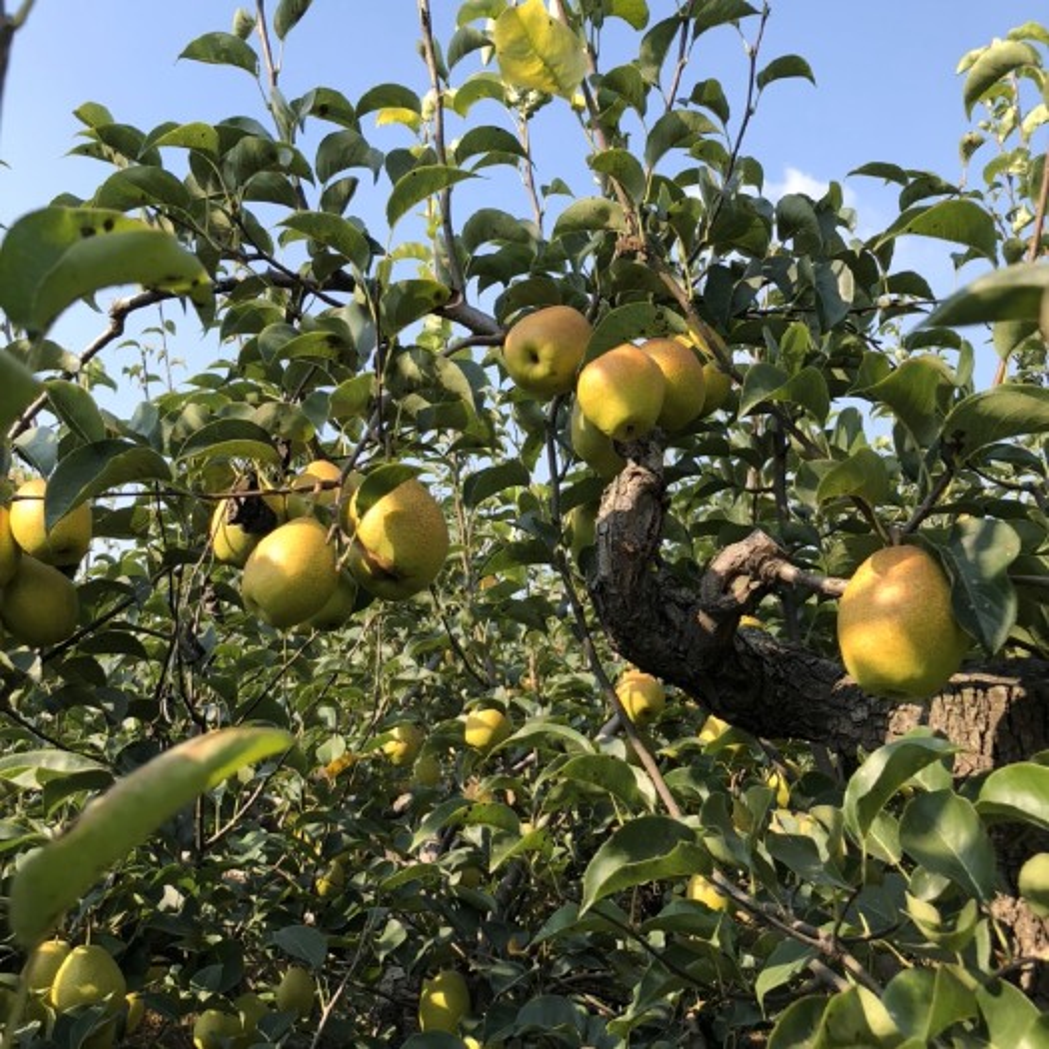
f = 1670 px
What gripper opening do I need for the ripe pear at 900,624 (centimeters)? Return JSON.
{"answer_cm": 8.6}
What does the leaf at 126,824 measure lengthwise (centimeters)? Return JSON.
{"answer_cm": 10.6}
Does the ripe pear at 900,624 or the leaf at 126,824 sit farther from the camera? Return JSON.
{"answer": "ripe pear"}
